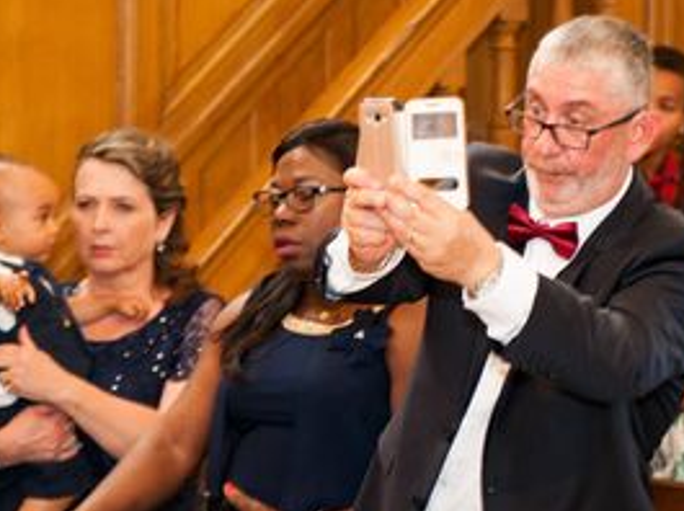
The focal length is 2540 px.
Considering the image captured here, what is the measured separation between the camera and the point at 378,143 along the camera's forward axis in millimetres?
3602

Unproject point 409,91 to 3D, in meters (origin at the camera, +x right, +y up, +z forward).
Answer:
(0.19, 0.47, 7.29)

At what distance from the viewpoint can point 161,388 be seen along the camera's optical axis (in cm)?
535

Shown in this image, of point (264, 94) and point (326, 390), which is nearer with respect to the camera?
point (326, 390)

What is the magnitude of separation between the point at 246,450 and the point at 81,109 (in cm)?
360

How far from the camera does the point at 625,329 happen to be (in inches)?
143

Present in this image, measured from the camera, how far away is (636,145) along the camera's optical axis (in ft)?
12.8

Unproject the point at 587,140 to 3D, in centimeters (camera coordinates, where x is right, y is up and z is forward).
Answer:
(37, 17, 383)

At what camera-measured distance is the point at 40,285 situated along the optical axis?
18.1ft

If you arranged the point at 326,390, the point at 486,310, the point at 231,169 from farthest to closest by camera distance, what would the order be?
the point at 231,169 > the point at 326,390 > the point at 486,310

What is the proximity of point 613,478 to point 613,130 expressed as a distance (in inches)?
21.0

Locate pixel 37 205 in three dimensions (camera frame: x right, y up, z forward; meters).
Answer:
(-0.72, 0.12, 6.03)

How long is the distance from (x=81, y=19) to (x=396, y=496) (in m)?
4.55

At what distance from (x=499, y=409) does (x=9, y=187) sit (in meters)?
2.40

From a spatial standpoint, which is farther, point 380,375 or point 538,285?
point 380,375

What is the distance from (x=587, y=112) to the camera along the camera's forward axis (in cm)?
381

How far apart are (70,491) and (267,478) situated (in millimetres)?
831

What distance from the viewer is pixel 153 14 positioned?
8308 millimetres

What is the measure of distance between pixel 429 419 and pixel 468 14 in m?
3.67

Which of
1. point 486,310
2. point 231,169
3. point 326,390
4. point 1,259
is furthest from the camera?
point 231,169

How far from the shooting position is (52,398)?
17.3 feet

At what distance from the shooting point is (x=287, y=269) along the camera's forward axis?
4.80 metres

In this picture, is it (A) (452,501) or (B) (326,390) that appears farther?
(B) (326,390)
